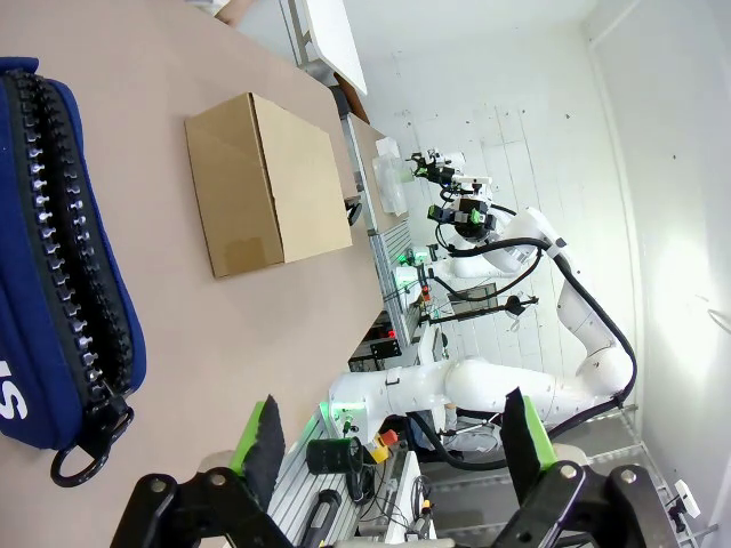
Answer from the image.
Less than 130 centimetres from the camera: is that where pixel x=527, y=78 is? No.
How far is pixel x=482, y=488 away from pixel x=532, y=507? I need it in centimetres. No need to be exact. It comes to 375 centimetres.
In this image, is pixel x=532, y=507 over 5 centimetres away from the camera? Yes.
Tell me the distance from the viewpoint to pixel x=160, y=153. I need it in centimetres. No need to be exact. Somewhere near 36 centimetres.
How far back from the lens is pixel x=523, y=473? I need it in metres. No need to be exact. It's roughly 0.11 metres from the lens.
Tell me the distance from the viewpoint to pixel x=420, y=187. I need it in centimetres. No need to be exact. It's roughly 314 centimetres from the lens.
